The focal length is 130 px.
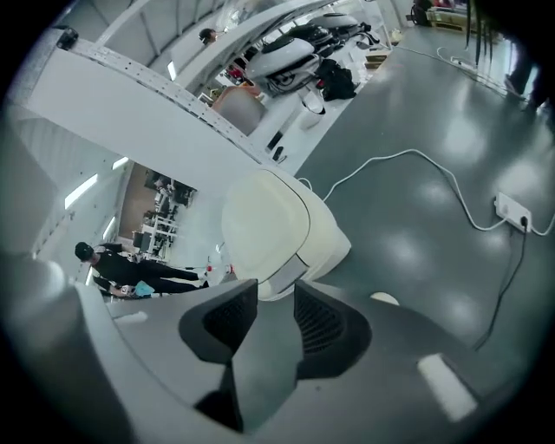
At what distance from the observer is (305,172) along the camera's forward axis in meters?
0.701

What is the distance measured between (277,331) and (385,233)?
644mm

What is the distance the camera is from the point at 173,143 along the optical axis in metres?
0.315

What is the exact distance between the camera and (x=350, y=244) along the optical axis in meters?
0.466

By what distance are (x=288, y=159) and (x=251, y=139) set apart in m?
0.450

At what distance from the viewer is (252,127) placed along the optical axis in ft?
1.984

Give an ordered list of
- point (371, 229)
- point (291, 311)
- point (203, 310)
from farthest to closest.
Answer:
1. point (291, 311)
2. point (371, 229)
3. point (203, 310)

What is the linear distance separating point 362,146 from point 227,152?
0.607 m

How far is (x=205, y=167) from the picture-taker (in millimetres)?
414

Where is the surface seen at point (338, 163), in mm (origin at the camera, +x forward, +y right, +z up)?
(583, 298, 276)

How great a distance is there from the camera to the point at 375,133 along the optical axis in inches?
19.07

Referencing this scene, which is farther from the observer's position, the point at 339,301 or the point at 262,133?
the point at 262,133

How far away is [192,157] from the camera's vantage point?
371 millimetres

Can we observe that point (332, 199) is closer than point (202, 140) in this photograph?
No

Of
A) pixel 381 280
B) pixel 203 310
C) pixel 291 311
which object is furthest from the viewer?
pixel 291 311

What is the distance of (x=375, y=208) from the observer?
438 mm

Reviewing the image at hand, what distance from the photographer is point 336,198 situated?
553 mm

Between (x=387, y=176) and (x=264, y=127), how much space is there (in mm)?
606

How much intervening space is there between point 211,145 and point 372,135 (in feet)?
2.366

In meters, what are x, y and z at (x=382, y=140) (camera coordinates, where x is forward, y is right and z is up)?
(0.459, 0.490, 0.372)

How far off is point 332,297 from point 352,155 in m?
0.675

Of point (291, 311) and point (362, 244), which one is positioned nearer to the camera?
point (362, 244)

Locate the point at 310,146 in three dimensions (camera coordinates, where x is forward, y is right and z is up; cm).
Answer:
(88.2, 23.5, 53.6)
